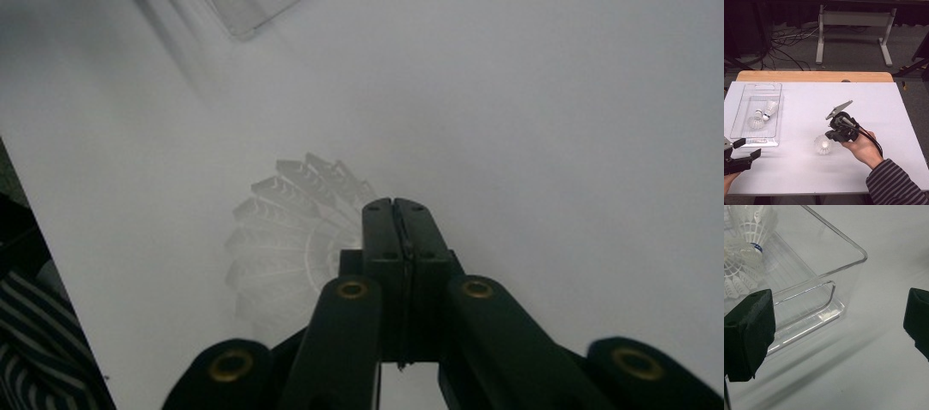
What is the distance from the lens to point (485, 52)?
231mm

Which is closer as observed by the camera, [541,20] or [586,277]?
[586,277]

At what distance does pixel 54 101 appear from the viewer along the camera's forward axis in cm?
24.0

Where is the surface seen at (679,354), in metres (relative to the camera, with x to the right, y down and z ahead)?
(0.155, 0.073, 0.180)

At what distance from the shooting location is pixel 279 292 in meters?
0.200

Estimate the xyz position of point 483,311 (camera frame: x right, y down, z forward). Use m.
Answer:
(0.022, 0.020, 0.068)

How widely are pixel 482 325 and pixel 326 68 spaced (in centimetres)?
20.6

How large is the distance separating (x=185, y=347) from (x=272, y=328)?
0.153ft

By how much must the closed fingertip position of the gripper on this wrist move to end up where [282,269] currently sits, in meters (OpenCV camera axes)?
(-0.052, 0.029, 0.091)

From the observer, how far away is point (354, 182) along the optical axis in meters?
0.213

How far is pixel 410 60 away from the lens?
0.763 feet

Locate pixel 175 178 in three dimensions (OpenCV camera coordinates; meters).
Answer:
(-0.111, -0.016, 0.220)

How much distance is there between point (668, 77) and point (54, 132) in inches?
14.97

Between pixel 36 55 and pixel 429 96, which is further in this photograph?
pixel 36 55

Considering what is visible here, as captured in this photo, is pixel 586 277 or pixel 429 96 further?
pixel 429 96

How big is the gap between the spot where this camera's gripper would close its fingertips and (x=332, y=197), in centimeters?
10.3

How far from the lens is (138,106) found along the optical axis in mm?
236

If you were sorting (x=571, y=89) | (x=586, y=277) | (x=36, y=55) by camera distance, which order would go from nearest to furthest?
(x=586, y=277), (x=571, y=89), (x=36, y=55)

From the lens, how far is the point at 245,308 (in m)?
0.198

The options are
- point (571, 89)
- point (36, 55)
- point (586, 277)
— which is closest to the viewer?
point (586, 277)

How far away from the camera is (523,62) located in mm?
228

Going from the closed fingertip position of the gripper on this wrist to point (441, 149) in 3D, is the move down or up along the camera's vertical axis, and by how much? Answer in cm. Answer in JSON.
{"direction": "up", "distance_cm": 3.9}

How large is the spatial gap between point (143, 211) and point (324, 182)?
0.109m

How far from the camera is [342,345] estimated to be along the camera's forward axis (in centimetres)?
6.0

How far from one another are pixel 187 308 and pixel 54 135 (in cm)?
14.6

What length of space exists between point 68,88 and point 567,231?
1.050 ft

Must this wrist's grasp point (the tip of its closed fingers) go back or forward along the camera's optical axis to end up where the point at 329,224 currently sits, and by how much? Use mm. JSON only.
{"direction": "forward", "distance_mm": 96}
